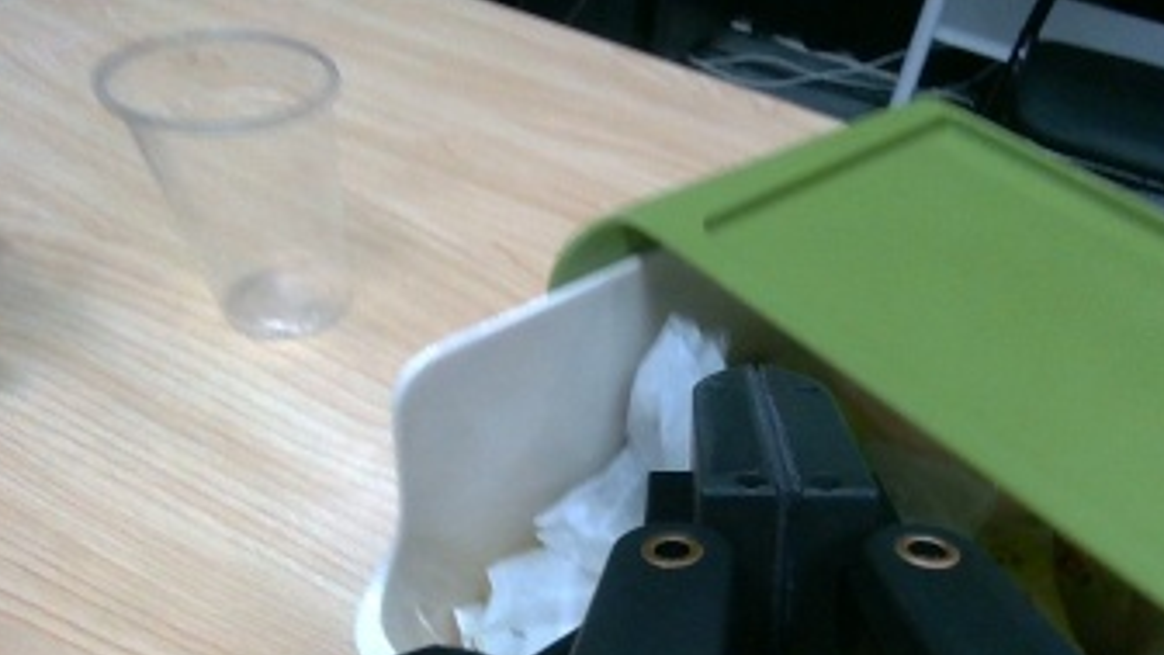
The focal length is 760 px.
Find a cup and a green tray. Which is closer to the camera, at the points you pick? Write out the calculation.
Cup: at (223, 95), depth ≈ 27.0 cm
Green tray: at (1155, 386), depth ≈ 14.9 cm
Compare the depths: 14.9 < 27.0
Answer: green tray
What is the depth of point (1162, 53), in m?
1.507
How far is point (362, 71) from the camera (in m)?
0.459
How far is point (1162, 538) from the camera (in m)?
0.120
